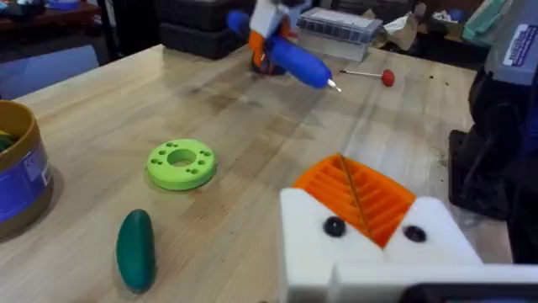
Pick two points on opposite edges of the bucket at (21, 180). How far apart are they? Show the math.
Actual span ~ 12.9 cm
Edge pixels: (26, 107), (26, 226)
Span in the image = 226 - 107 = 119 px
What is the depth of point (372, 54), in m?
0.863
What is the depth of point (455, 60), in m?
1.314
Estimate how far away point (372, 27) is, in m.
0.785
